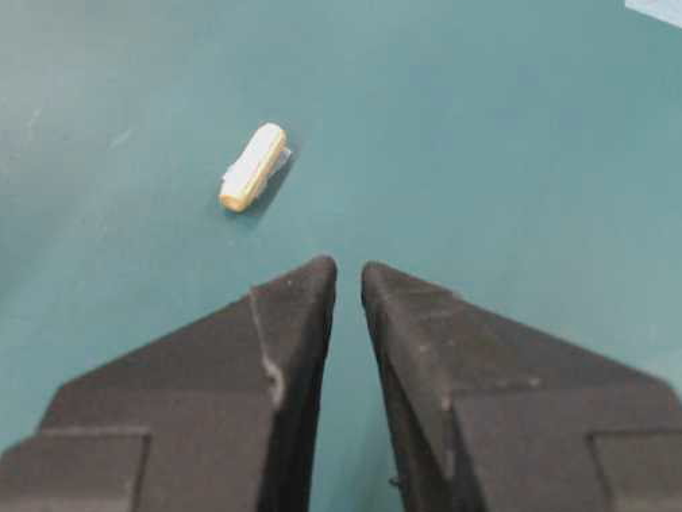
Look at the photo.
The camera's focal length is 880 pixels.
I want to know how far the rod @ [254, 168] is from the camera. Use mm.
206 mm
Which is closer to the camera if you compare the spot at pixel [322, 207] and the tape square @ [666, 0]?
the spot at pixel [322, 207]
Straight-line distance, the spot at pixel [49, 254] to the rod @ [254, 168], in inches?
2.0 in
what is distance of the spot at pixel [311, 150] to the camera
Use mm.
219 mm
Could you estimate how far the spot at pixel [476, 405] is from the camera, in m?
0.086 m
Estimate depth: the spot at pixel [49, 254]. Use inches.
7.6 in
